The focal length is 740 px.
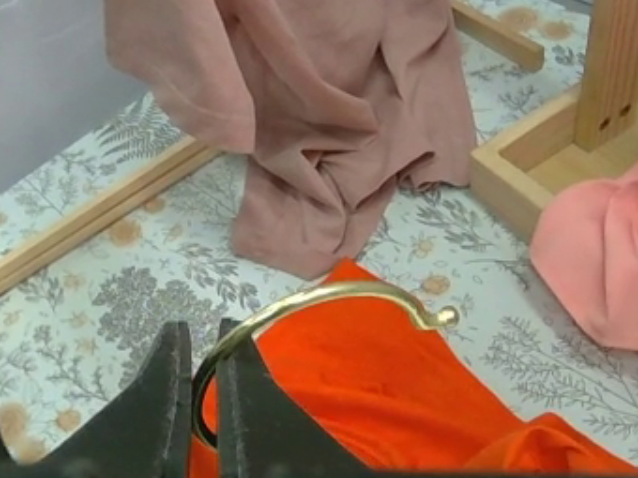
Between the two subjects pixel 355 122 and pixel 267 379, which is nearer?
pixel 267 379

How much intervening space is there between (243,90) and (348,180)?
16.6cm

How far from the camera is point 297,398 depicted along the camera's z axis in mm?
477

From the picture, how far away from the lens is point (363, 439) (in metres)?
0.475

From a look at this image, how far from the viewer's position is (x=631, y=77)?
1.934 feet

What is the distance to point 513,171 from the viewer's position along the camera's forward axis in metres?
0.569

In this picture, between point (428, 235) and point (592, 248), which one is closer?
point (592, 248)

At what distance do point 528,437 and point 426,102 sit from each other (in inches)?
14.64

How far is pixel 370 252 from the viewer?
24.08 inches

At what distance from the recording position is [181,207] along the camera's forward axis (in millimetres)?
682

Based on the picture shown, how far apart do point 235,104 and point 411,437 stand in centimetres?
24.3

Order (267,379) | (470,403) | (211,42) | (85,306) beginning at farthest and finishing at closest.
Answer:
(85,306) > (470,403) > (211,42) > (267,379)

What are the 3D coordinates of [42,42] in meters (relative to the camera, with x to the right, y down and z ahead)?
(-0.290, -0.208, 0.743)

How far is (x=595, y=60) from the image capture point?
56.5 cm

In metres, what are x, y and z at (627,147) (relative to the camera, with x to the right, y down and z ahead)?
(0.243, -0.073, 0.626)

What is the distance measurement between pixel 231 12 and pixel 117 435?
0.452m

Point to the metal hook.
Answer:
(327, 289)

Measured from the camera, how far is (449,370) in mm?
526
